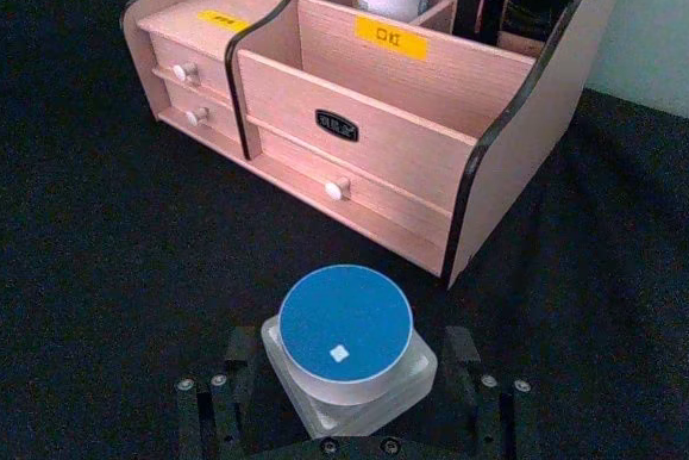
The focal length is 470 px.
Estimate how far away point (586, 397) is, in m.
0.213
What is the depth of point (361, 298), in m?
0.191
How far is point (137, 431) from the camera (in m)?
0.213
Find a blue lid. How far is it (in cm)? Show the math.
Position in the image: (345, 321)
Edges: (280, 336), (410, 310)
Size in the image = sqrt((410 - 280)^2 + (336 - 310)^2) = 133 px
Real size ≈ 5.2 cm
Depth = focal length * real size / size in the image = 470 * 5.2 / 133 = 18.4 cm
